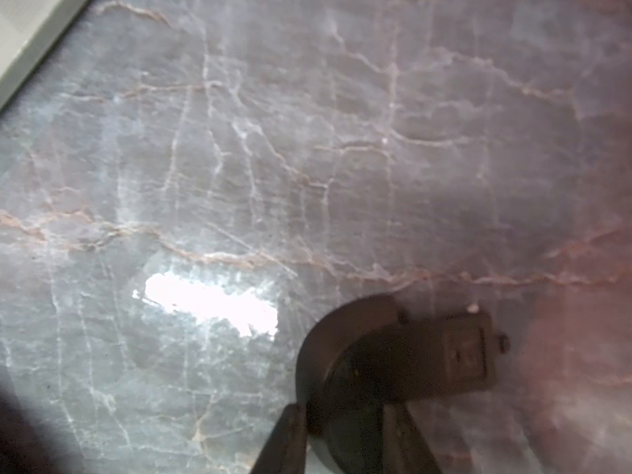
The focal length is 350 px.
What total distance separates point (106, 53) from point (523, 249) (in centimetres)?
11.3

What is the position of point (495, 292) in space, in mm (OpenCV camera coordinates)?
(46, 13, 86)

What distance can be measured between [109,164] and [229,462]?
0.087 metres

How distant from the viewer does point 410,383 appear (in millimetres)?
86

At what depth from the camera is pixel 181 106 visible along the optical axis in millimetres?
89

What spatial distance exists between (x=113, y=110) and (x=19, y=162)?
31 mm

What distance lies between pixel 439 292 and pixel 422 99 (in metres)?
0.045

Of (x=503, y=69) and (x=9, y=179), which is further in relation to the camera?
(x=9, y=179)

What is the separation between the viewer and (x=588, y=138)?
0.075 m

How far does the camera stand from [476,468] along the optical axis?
0.317ft

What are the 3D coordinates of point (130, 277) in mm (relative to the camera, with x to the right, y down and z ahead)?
(-51, 10, 101)

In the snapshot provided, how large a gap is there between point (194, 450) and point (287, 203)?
0.077m

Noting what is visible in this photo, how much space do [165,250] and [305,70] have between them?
58 millimetres

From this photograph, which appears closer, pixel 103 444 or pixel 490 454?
pixel 490 454

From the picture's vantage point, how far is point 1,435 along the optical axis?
0.121m

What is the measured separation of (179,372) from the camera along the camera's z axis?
0.346ft

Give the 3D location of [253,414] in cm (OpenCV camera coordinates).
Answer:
(-1.8, 4.8, 10.4)

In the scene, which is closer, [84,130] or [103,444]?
[84,130]

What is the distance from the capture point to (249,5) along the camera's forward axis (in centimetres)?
8.1

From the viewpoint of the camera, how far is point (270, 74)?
0.276 ft

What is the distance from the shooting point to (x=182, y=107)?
8.9 centimetres
